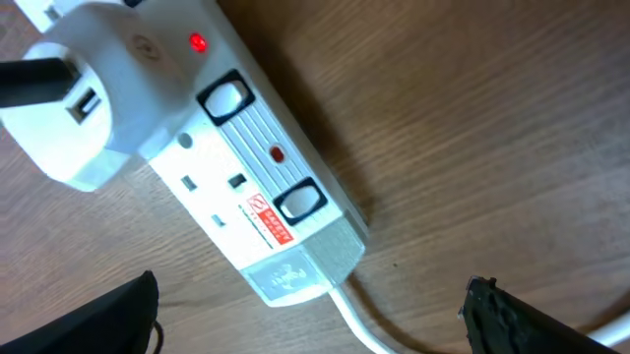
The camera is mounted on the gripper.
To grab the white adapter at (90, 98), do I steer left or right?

That's left.

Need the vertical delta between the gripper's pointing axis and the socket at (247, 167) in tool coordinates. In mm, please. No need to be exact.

About 17 millimetres up.

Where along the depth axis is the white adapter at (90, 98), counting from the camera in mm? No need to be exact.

Roughly 101 millimetres.

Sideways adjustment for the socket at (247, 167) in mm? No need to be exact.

That's 28 millimetres to the left.

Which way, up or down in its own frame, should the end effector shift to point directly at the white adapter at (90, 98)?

Move up.

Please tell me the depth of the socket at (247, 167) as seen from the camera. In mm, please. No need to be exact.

About 139 millimetres from the camera.

